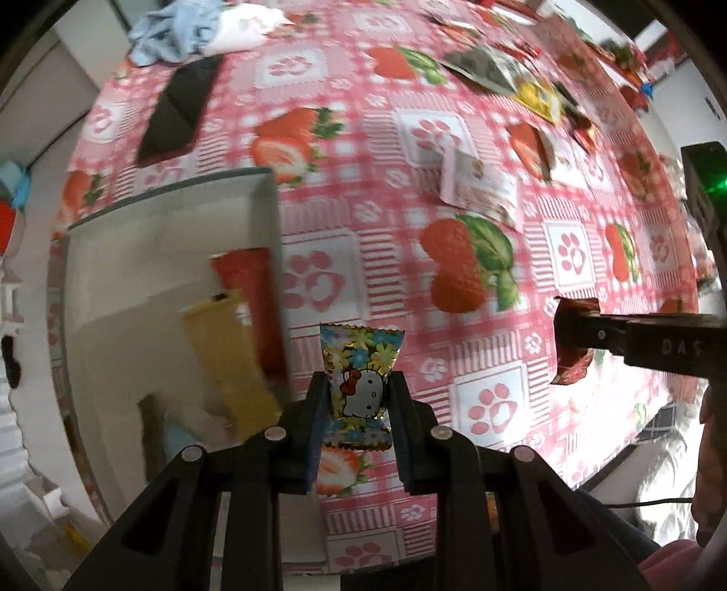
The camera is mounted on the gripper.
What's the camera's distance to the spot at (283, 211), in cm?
20.1
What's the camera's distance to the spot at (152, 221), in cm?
18.2
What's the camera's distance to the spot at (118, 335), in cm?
17.1
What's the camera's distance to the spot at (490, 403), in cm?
20.3
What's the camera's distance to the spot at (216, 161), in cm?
19.8
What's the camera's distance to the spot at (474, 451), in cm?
6.7
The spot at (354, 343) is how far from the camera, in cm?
11.9
